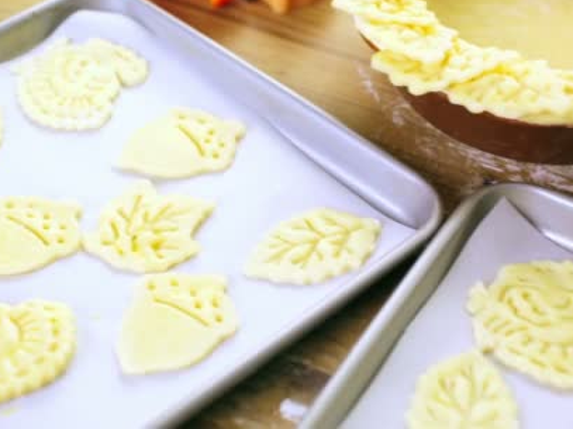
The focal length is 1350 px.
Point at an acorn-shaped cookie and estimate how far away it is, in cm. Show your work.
Location: (182, 145)
Opposite edges: (120, 156), (244, 134)
Span in the image = √((244 - 120)² + (156 - 134)²) = 126 px
True span ≈ 5.6 cm
Distance = focal length × true span / span in the image = 1350 × 5.6 / 126 = 60.0 cm
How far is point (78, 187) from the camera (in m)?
0.591
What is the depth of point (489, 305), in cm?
52.0
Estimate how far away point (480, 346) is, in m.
0.508
